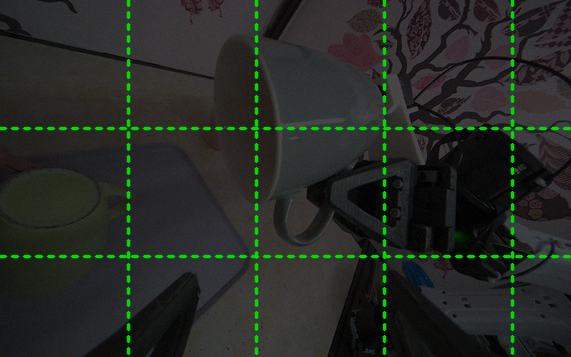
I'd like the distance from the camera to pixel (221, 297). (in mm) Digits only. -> 286
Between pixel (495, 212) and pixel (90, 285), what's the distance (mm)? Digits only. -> 427
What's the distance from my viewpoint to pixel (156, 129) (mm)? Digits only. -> 398
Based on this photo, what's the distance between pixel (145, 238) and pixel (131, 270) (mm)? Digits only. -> 40
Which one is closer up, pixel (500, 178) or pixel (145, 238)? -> pixel (500, 178)
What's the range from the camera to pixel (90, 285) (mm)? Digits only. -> 217
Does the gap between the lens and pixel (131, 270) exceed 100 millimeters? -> yes
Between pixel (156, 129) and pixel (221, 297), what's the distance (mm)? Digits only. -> 319
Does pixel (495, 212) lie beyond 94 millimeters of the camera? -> yes
